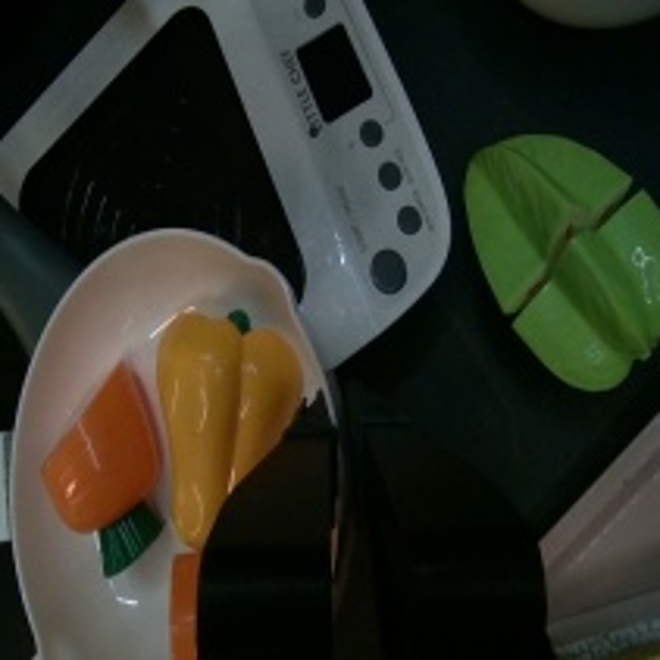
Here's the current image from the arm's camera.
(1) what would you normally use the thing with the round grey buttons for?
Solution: it's a toy cooktop, used for pretend cooking.
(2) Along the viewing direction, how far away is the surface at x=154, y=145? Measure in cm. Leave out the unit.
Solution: 20.6
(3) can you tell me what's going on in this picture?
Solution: a dark gripper is over a pale pan with orange and yellow toy vegetables in it, next to a white toy stove and a split green toy on a dark surface.
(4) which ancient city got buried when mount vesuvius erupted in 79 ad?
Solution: pompeii was buried by that eruption, along with nearby towns like herculaneum.
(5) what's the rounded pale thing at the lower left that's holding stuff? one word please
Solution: pan
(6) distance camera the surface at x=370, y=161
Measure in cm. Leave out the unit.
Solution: 18.5
